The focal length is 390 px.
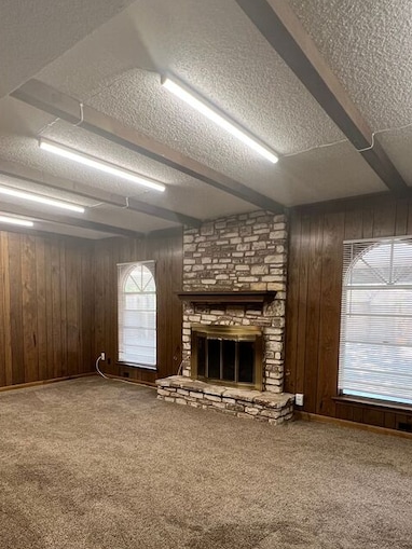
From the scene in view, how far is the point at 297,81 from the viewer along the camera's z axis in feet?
7.64

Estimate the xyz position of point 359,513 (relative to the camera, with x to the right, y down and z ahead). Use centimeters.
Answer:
(104, 163, 242)

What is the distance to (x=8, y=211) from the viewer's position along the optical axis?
5031mm

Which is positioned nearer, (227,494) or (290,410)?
(227,494)

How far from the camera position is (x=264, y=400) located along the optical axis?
14.5 feet

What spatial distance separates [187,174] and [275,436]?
2.76m

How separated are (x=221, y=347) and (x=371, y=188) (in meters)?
2.61

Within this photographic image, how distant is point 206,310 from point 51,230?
2911 millimetres

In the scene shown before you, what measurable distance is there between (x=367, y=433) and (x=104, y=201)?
3.89 metres

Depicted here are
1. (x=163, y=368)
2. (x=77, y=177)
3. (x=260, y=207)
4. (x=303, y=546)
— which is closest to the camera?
(x=303, y=546)

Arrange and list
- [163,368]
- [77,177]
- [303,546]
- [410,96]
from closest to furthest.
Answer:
[303,546]
[410,96]
[77,177]
[163,368]

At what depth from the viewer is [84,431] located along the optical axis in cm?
398

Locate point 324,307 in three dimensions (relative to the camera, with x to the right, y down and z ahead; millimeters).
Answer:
(1397, 438, 4647)

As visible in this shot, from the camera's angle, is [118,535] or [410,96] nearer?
[118,535]

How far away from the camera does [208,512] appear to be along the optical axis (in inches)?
93.5

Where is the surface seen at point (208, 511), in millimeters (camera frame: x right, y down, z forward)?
(18, 1599, 2387)

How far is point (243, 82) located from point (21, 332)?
17.7ft

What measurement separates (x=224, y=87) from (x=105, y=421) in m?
3.65

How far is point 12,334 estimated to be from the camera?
19.9 ft

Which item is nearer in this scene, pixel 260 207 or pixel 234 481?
pixel 234 481

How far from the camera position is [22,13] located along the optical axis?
1.48 metres

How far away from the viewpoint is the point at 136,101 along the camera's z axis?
253 centimetres

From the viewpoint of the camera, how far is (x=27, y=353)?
20.4ft
